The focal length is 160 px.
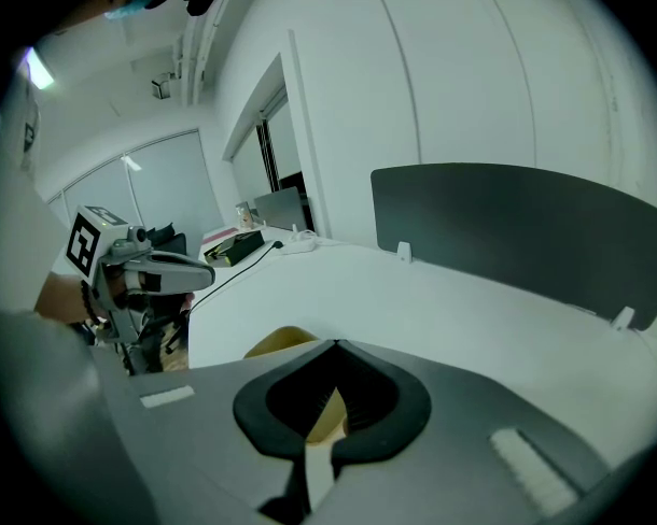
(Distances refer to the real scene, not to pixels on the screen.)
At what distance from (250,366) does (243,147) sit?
2284mm

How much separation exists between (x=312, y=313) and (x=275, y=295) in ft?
0.467

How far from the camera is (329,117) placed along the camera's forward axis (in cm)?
52.1

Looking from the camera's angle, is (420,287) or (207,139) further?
(207,139)

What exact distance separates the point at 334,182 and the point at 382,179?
1.110 feet

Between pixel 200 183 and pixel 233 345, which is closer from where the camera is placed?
pixel 233 345

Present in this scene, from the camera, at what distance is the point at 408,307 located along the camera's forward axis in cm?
29.6

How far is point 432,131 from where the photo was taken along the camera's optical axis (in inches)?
12.36

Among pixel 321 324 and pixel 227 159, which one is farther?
pixel 227 159

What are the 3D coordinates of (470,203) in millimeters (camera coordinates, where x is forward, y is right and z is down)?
(250, 282, -118)

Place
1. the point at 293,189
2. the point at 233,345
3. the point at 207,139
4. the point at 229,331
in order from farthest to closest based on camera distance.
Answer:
the point at 207,139
the point at 293,189
the point at 229,331
the point at 233,345

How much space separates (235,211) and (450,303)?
289.1 cm

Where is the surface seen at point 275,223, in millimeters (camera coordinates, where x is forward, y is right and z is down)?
(1119, -382, -280)

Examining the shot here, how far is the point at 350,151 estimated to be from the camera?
0.533 meters

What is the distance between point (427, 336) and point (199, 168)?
3097mm

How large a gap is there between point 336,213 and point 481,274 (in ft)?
2.016

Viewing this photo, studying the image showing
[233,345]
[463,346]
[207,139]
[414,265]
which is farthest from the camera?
[207,139]

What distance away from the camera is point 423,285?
336 millimetres

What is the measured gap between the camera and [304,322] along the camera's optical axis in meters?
0.324

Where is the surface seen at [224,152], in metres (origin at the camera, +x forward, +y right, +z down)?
(1.775, -1.441, -1.508)

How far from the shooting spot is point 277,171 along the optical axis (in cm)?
133.0

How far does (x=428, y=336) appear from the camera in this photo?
0.758 feet

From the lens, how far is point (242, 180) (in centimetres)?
198.6
